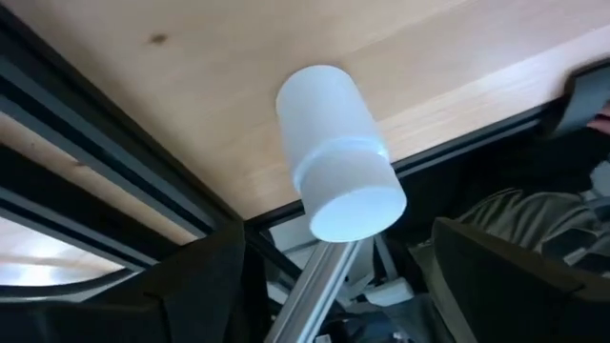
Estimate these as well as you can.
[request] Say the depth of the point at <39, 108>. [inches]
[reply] Around 4.7 in
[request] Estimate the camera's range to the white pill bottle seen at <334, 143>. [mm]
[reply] Around 119 mm
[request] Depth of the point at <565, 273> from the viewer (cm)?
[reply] Around 6.4 cm
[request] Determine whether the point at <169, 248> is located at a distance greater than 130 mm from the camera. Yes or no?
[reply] Yes
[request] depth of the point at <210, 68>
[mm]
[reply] Around 139 mm
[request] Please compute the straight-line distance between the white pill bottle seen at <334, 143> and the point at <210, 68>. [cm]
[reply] Around 6.8 cm
